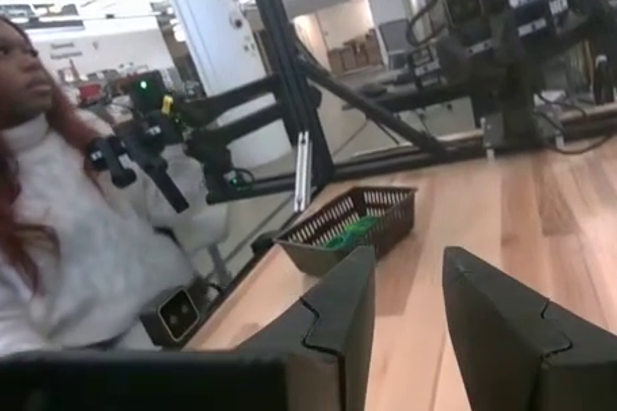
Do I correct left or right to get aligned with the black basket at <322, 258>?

left

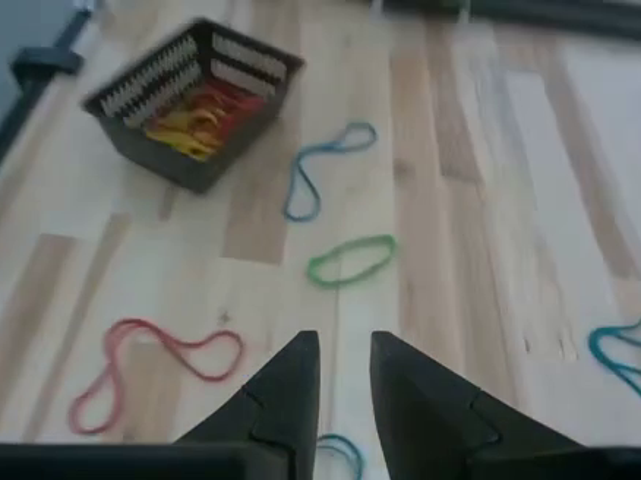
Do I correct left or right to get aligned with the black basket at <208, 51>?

left

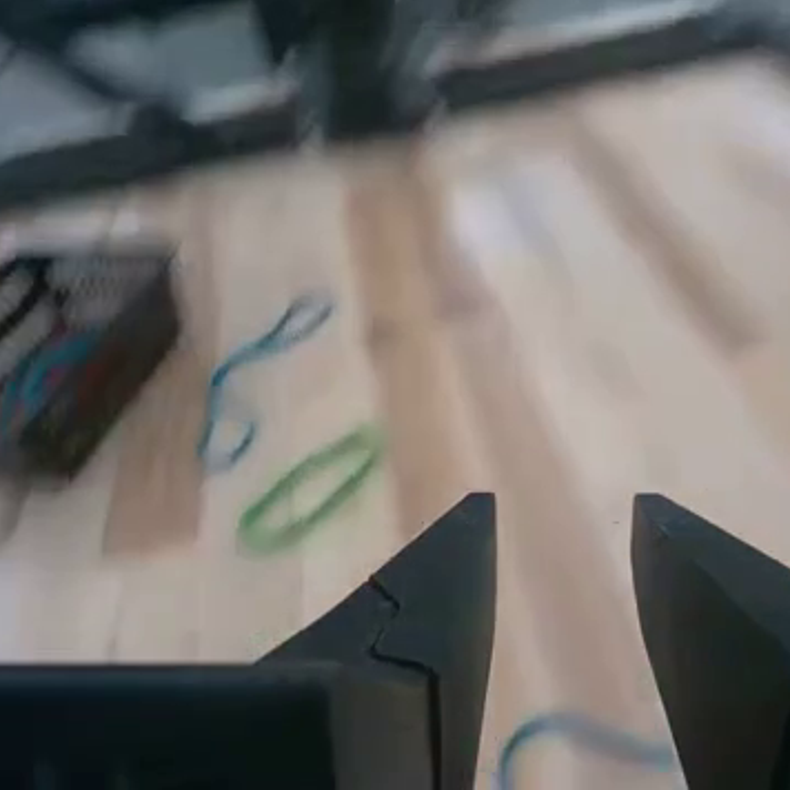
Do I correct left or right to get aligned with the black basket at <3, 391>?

left

